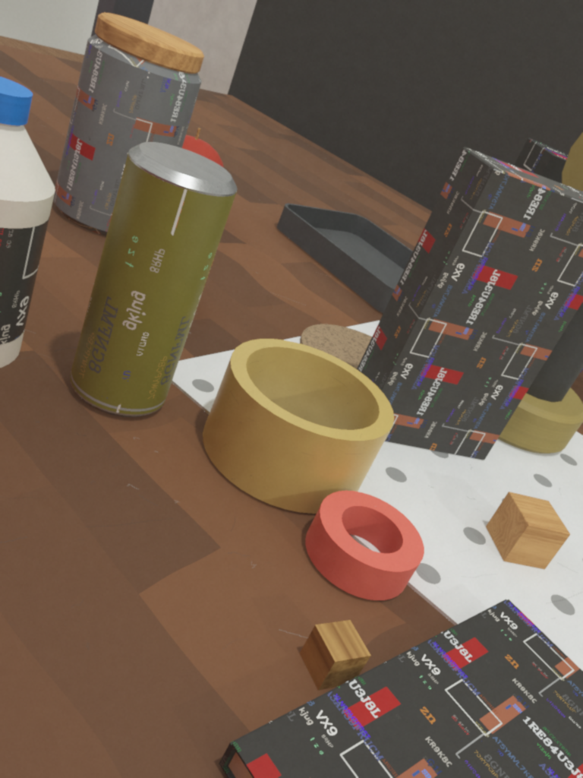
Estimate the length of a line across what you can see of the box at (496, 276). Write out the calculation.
Physical size ≈ 17.9 cm
Edge pixels: (415, 447), (544, 178)
Size in the image = √((544 − 415)² + (447 − 178)²) = 298 px
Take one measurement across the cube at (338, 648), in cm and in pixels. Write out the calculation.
Physical size ≈ 2.4 cm
Edge pixels: (305, 665), (360, 638)
Size in the image = √((360 − 305)² + (665 − 638)²) = 61 px
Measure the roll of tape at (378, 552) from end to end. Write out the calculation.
Physical size ≈ 5.2 cm
Edge pixels: (313, 520), (415, 571)
Size in the image = √((415 − 313)² + (571 − 520)²) = 114 px
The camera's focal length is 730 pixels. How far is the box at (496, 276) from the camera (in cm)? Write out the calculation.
Depth = focal length × physical size / size in the image = 730 × 17.9 / 298 = 43.8 cm
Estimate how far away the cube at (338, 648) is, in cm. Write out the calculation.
Depth = focal length × physical size / size in the image = 730 × 2.4 / 61 = 28.7 cm
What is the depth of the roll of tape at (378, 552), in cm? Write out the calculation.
Depth = focal length × physical size / size in the image = 730 × 5.2 / 114 = 33.3 cm
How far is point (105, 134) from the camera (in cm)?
54.3
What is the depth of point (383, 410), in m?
0.394
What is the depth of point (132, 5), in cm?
271.8
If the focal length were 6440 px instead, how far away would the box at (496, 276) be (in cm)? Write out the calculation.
Depth = focal length × physical size / size in the image = 6440 × 17.9 / 298 = 386.8 cm
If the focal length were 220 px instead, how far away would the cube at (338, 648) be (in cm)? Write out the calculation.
Depth = focal length × physical size / size in the image = 220 × 2.4 / 61 = 8.7 cm
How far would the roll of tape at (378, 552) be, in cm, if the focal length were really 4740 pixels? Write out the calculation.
Depth = focal length × physical size / size in the image = 4740 × 5.2 / 114 = 216.2 cm
